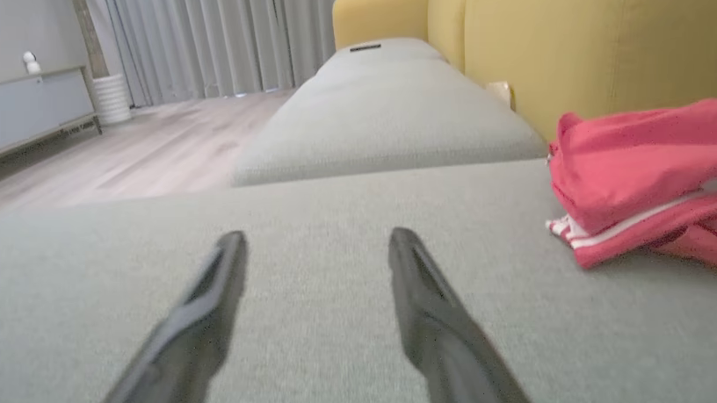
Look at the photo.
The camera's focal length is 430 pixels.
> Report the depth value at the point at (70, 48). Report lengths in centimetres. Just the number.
311.1
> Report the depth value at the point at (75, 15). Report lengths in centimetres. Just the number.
315.4
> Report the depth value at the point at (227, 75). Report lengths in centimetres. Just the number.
388.7
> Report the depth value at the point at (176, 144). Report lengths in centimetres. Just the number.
239.9
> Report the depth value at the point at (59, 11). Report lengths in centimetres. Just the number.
300.1
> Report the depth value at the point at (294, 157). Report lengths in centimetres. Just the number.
74.3
